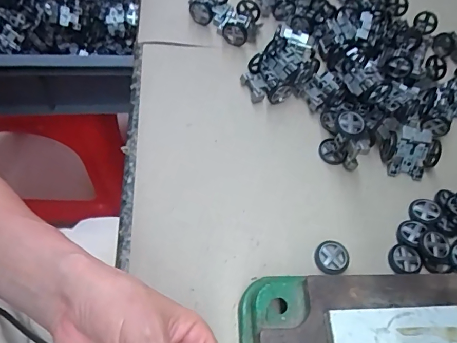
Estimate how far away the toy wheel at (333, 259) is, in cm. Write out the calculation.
Edges: (314, 258), (349, 258)
True size ≈ 2.9 cm
Apparent size = 349 - 314 = 35 px
Focal length ≈ 410 px
Distance = focal length · true size / apparent size = 410 · 2.9 / 35 = 34.0 cm
